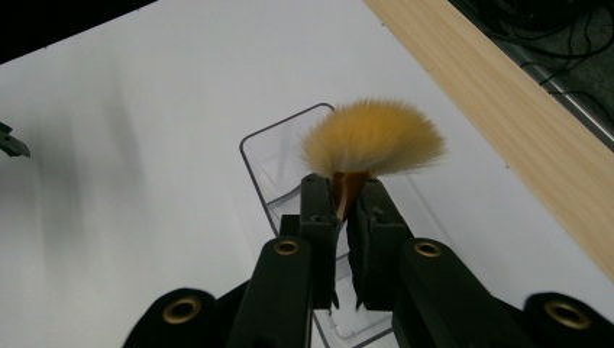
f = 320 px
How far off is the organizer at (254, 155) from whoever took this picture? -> 20.0 cm
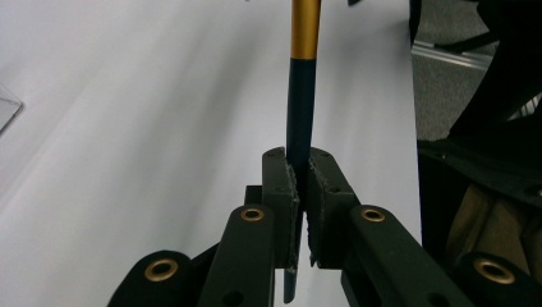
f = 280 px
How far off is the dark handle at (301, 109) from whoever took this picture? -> 9.3 cm
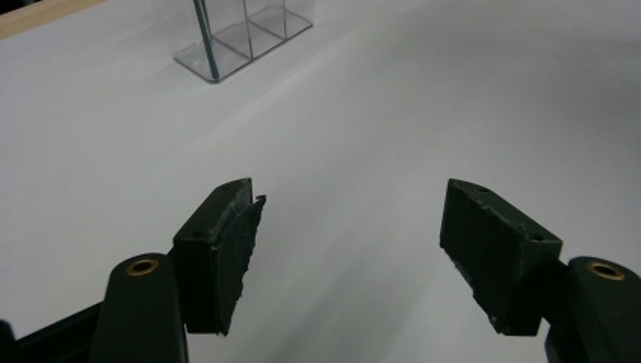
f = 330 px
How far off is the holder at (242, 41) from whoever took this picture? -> 26.3 cm
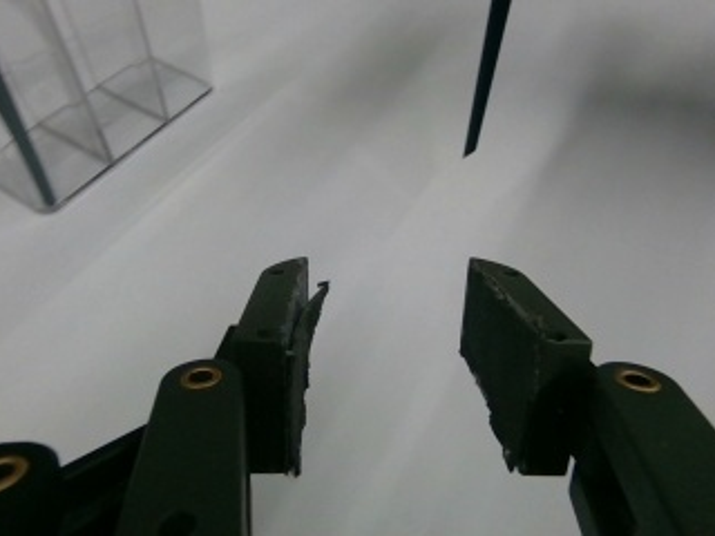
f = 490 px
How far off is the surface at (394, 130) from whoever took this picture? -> 29.2 cm
